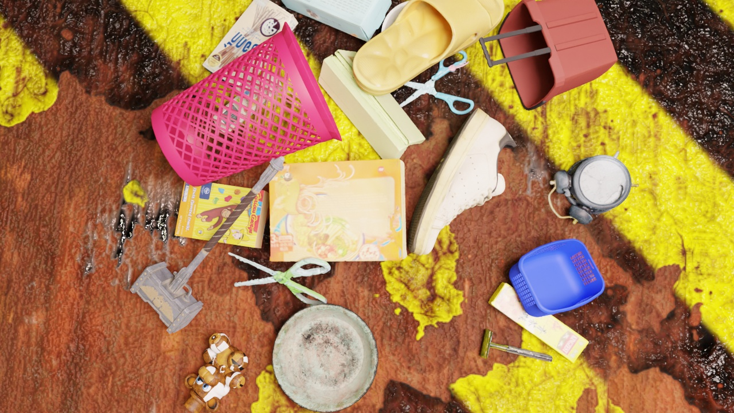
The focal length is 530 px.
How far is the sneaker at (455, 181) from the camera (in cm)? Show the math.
Opposite edges: (497, 120), (418, 255)
True span parallel to the image plane ≈ 23.4 cm
Span in the image = √((497 - 418)² + (255 - 120)²) = 156 px
Distance from the camera = focal length × true span / span in the image = 530 × 23.4 / 156 = 79.5 cm
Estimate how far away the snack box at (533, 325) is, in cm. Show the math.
Opposite edges: (494, 291), (581, 353)
True span parallel to the image plane ≈ 15.9 cm
Span in the image = √((581 - 494)² + (353 - 291)²) = 107 px
Distance from the camera = focal length × true span / span in the image = 530 × 15.9 / 107 = 78.8 cm
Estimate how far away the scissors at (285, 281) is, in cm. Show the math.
Opposite edges: (232, 256), (327, 262)
True span parallel to the image plane ≈ 14.1 cm
Span in the image = √((327 - 232)² + (262 - 256)²) = 95 px
Distance from the camera = focal length × true span / span in the image = 530 × 14.1 / 95 = 78.7 cm
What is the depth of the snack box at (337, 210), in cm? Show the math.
Opposite edges: (269, 210), (405, 210)
True span parallel to the image plane ≈ 20.2 cm
Span in the image = 405 - 269 = 136 px
Distance from the camera = focal length × true span / span in the image = 530 × 20.2 / 136 = 78.7 cm
